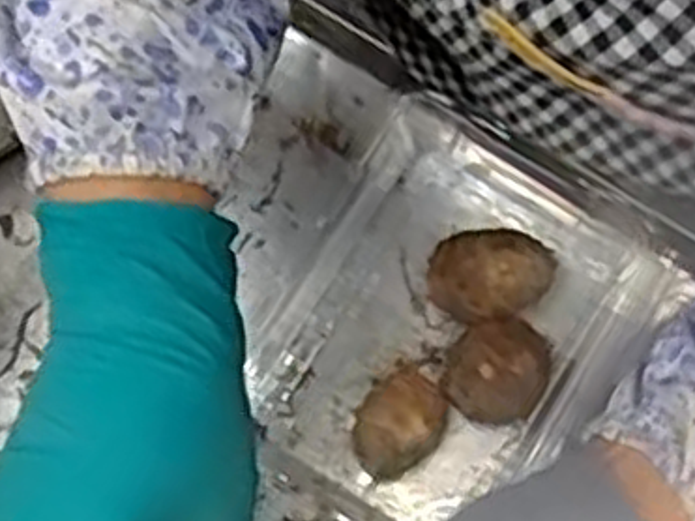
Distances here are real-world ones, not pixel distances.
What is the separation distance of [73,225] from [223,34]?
0.07 metres

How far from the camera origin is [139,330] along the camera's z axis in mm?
348

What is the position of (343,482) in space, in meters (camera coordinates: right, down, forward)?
(-0.001, 0.097, 0.521)

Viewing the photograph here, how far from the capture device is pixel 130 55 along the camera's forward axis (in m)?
0.36

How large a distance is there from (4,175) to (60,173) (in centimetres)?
22.4

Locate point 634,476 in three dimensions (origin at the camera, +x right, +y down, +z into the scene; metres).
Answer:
(0.087, 0.066, 0.351)

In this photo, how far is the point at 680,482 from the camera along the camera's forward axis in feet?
1.11

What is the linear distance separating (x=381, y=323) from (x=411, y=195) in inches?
2.37

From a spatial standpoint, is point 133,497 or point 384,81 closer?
point 133,497

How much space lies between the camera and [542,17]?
31.3 centimetres

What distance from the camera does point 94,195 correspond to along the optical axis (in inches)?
14.10

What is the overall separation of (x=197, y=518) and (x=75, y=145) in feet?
0.37

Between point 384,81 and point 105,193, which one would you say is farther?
point 384,81

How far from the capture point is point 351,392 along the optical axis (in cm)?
53.1

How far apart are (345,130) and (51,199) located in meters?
0.21

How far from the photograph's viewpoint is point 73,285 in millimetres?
359

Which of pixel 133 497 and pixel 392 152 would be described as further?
pixel 392 152

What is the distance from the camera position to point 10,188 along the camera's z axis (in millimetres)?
572

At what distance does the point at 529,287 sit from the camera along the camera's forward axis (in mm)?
491

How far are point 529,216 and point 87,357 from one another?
246 mm

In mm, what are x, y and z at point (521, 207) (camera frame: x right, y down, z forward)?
(79, -24, 533)
